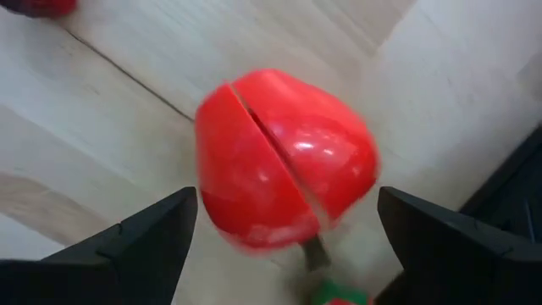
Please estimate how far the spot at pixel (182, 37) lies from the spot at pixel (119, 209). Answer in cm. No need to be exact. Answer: Somewhere around 8 cm.
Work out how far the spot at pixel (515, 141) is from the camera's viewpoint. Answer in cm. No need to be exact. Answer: Around 13 cm.
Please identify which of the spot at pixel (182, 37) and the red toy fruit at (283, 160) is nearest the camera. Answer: The red toy fruit at (283, 160) is in front.
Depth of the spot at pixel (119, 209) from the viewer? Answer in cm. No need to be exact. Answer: It's 12 cm away.
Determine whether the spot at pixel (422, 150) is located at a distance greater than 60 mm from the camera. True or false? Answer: True
